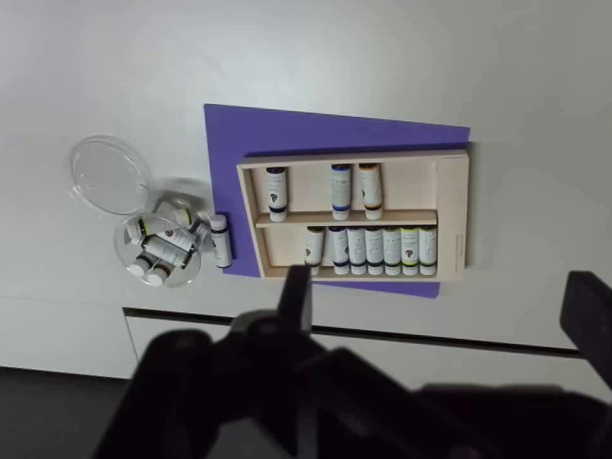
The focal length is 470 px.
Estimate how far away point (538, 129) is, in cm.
55.8
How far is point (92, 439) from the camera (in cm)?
82.8
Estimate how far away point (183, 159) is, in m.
0.623
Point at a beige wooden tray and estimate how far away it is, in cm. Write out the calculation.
Pixel: (424, 176)
Endpoints: (249, 221), (466, 215)
Span in the image = sqrt((466 - 249)^2 + (221 - 215)^2) = 217 px
True span: about 28.6 cm
Depth = focal length * true span / span in the image = 470 * 28.6 / 217 = 61.9 cm
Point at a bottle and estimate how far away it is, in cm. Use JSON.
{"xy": [277, 173], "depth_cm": 59.1}
